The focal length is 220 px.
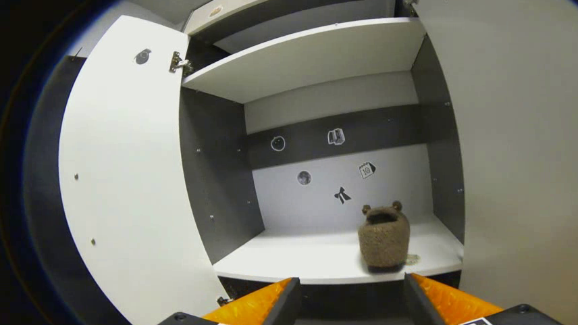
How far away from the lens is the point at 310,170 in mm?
570

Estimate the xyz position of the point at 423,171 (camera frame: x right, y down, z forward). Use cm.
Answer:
(33.1, 1.9, 46.0)

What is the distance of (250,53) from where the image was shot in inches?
14.61

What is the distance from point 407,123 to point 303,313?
59.5cm

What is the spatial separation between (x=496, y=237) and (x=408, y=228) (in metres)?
0.15

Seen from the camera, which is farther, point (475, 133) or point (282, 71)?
point (282, 71)

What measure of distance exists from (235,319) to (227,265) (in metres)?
0.35

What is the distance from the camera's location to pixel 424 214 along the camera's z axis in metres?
0.46

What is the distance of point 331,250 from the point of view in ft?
1.27

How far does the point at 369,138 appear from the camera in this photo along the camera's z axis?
51.2 centimetres

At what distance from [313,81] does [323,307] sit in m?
0.66

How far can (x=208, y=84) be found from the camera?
18.40 inches

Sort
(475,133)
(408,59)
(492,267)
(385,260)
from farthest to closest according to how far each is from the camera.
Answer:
(408,59), (385,260), (475,133), (492,267)

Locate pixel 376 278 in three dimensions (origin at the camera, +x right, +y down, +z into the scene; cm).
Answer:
(11.9, 19.3, 25.3)

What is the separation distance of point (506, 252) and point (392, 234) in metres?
0.15

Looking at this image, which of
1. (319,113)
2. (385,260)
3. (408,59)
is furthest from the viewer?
(319,113)

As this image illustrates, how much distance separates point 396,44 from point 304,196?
0.49 m

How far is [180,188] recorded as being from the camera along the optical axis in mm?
388

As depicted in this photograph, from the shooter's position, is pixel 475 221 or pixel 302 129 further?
pixel 302 129

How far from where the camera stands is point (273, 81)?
0.53 metres

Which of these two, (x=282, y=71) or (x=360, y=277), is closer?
(x=360, y=277)

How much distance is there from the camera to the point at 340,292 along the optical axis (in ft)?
1.46

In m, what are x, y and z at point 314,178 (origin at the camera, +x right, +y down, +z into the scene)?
(0.069, 0.049, 0.566)
